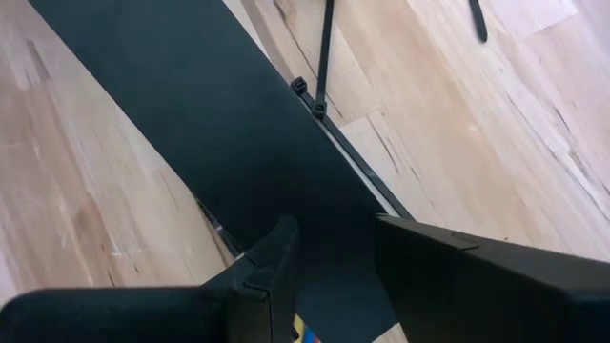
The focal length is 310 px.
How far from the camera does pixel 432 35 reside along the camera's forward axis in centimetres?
18.0

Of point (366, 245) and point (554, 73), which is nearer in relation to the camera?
point (366, 245)

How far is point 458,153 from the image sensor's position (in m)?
0.171

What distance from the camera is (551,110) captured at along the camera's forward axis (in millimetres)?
174

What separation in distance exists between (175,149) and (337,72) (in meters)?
0.104

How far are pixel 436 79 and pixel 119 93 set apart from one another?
15.8 centimetres

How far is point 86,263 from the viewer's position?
160 millimetres

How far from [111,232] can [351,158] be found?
5.27 inches

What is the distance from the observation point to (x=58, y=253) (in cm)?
16.1

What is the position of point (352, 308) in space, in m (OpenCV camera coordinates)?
(0.017, 0.050, 0.115)

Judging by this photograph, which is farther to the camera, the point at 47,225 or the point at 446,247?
the point at 47,225

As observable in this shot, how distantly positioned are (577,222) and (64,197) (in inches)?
10.97

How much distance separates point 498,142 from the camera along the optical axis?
0.172 meters

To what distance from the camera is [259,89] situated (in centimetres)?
11.1

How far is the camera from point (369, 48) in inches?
7.02

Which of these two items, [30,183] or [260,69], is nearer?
[260,69]

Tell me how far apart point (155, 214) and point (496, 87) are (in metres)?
0.203

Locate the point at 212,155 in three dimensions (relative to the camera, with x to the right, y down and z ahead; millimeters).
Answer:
(-34, -6, 111)

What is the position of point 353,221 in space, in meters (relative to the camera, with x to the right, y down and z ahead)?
(0.017, 0.018, 0.113)

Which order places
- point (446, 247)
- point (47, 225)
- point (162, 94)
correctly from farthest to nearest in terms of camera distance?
point (47, 225) → point (162, 94) → point (446, 247)

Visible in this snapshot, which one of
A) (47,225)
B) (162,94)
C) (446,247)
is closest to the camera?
(446,247)

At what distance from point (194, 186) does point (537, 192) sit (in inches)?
6.96

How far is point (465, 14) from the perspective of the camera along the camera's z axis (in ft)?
0.596
